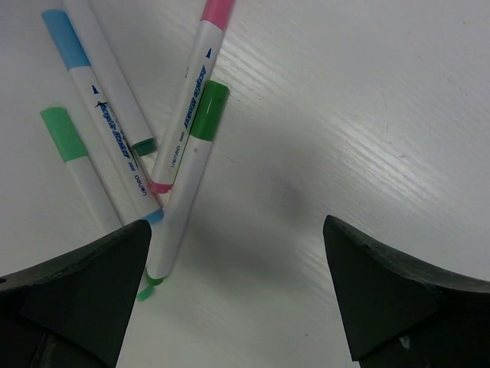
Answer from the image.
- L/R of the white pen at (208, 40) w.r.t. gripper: left
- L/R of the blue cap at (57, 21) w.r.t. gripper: left
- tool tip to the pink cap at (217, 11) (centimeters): 10.7
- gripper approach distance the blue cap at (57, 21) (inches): 3.3
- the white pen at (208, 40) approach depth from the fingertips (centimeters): 7.5
